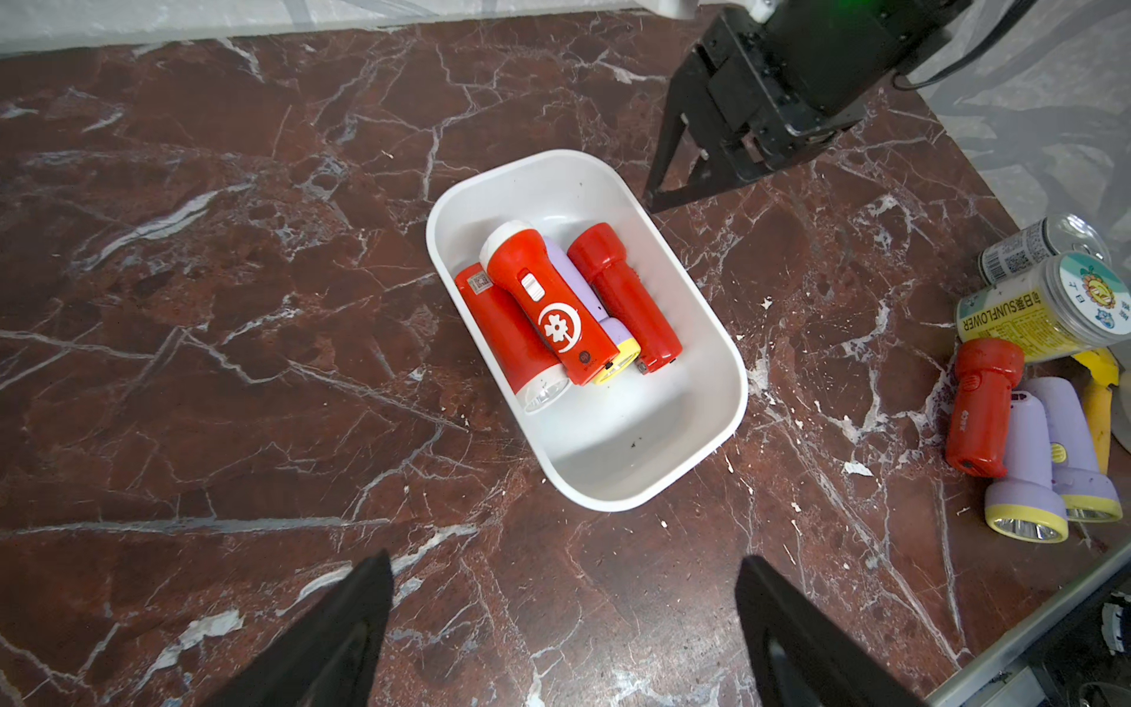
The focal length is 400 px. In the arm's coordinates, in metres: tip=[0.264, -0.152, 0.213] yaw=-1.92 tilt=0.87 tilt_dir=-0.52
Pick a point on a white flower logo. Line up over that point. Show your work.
White flower logo: pixel (556, 329)
Where the gripper would land: (506, 540)
Gap right in the image ≈ 0.023 m
Gap up in the image ≈ 0.126 m
Image right, in the arm's axes = (cos(yaw), sin(yaw)) = (cos(-1.92), sin(-1.92)) = (-0.342, -0.940)
Image up, in the arm's axes = (-sin(yaw), cos(yaw)) = (0.940, -0.342)
Move = gap right * image right + gap up * image up = 0.023 * (-0.342, -0.940) + 0.126 * (0.940, -0.342) = (0.111, -0.065) m
Goal = tip + move = (0.264, -0.152) + (0.111, -0.065) = (0.375, -0.217) m
Length of the move = sqrt(0.111^2 + (-0.065)^2) = 0.129 m
Lined up already (within 0.02 m)? 0.129 >= 0.02, so no
